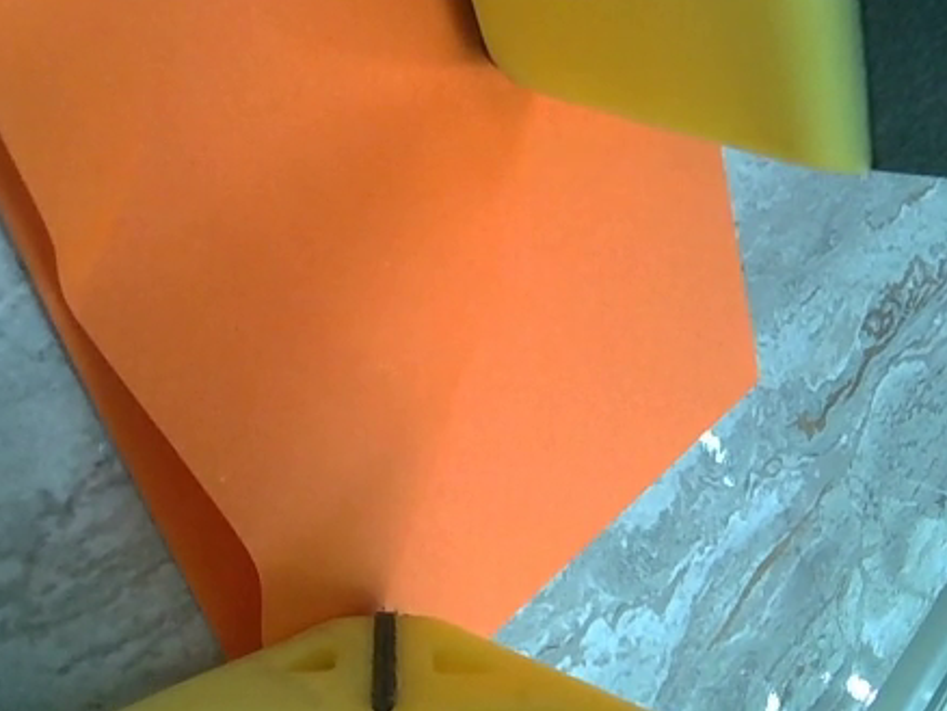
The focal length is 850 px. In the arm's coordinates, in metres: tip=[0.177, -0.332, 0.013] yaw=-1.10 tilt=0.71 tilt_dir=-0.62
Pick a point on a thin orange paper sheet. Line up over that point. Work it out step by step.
Thin orange paper sheet: pixel (418, 310)
Going straight down, the gripper lands at: (363, 656)
Error right in the image ≈ 0.006 m
Error up in the image ≈ 0.038 m
Image right, in the arm's axes = (cos(yaw), sin(yaw)) = (cos(-1.10), sin(-1.10)) = (0.454, -0.891)
Image up, in the arm's axes = (-sin(yaw), cos(yaw)) = (0.891, 0.454)
Move = error right × image right + error up × image up = 0.006 × (0.454, -0.891) + 0.038 × (0.891, 0.454) = (0.037, 0.012) m
Target = tip + move = (0.177, -0.332) + (0.037, 0.012) = (0.214, -0.320) m
Length of the move = √(0.037² + 0.012²) = 0.039 m
Lined up before moving (within 0.02 m)? 0.039 ≥ 0.02, so no
